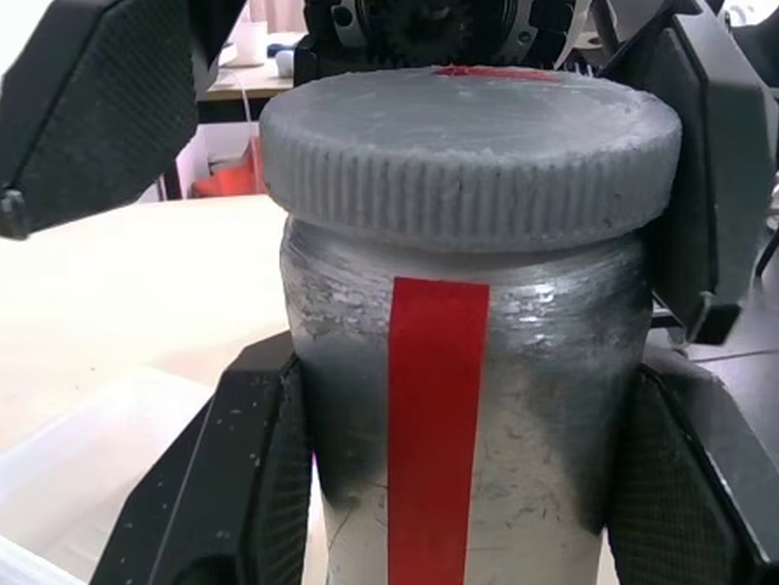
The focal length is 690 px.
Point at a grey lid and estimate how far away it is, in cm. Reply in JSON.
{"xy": [425, 158], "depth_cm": 6.2}
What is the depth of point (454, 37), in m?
0.141
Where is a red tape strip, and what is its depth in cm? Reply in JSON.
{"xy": [441, 318], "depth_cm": 6.8}
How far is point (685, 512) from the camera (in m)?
0.068
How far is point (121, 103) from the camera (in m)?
0.088
